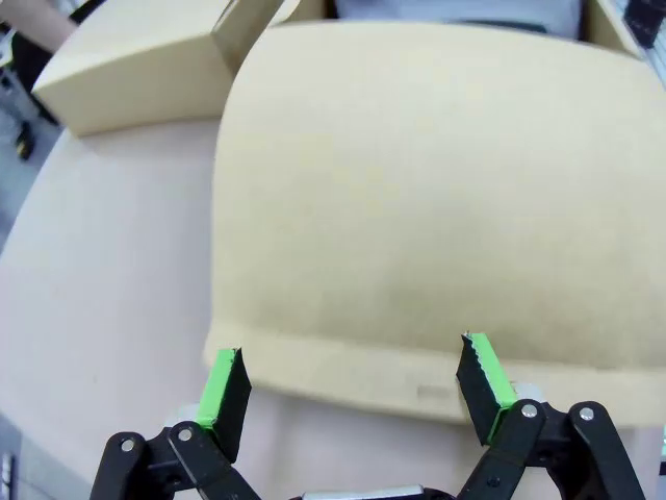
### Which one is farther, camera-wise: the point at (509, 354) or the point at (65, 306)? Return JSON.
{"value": "point at (65, 306)"}

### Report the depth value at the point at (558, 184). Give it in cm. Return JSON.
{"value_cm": 15}

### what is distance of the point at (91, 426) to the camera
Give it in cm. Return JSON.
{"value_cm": 20}

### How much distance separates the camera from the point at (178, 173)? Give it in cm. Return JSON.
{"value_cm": 30}

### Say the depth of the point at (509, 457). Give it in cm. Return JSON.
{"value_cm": 7}

